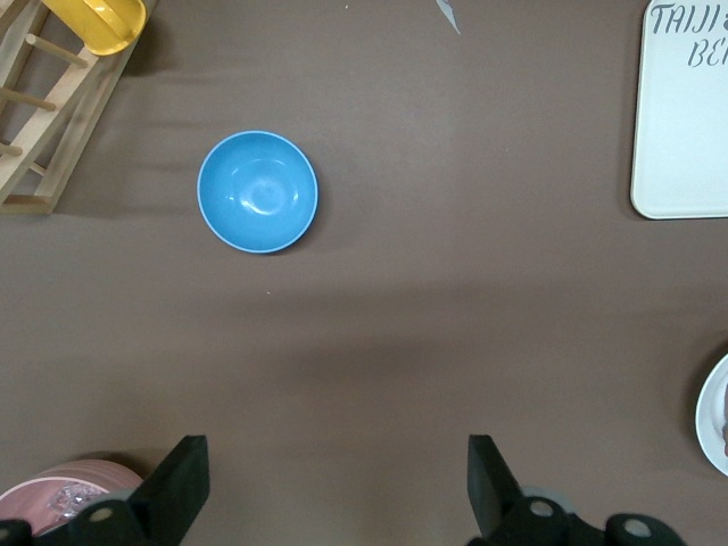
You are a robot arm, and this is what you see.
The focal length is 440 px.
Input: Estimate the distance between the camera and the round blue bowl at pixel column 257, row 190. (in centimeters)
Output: The depth is 53.5 cm.
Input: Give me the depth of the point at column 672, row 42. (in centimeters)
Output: 52.2 cm or so.
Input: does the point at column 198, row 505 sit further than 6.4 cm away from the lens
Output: yes
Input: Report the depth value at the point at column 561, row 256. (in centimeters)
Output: The point at column 561, row 256 sits about 56.1 cm away.
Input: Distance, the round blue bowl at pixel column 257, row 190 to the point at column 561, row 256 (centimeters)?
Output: Approximately 39.0 cm.
